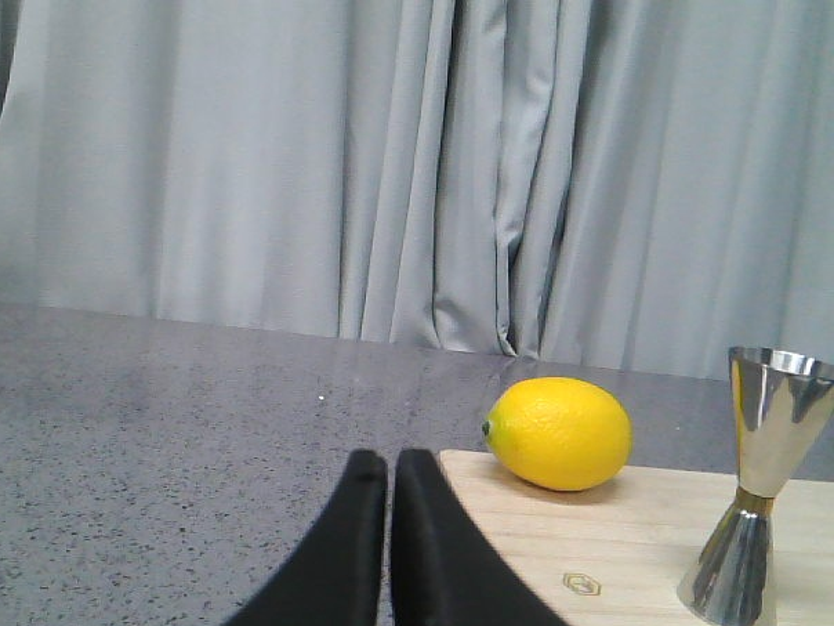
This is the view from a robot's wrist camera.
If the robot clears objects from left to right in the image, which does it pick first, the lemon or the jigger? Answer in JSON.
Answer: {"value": "the lemon"}
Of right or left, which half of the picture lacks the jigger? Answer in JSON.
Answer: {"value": "left"}
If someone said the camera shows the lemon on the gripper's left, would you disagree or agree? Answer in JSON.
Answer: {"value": "disagree"}
